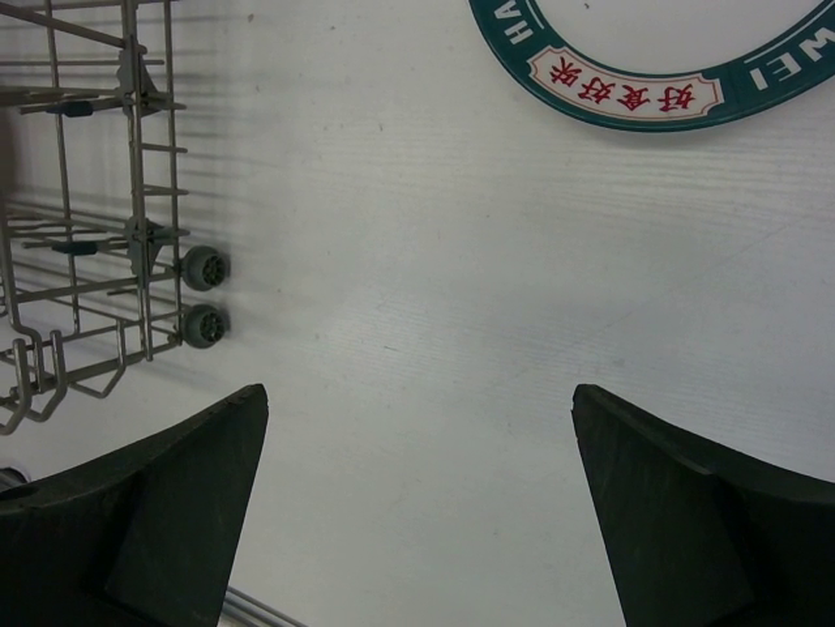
Suppose I mirror this picture across its horizontal axis. Would the top plate at (604,92) then appear on the left or right?
A: right
B: left
A
Suppose a robot drags the top plate at (604,92) a little to the left. Relative to the image, is that away from the centre or toward the centre?
A: away from the centre
B: toward the centre
B
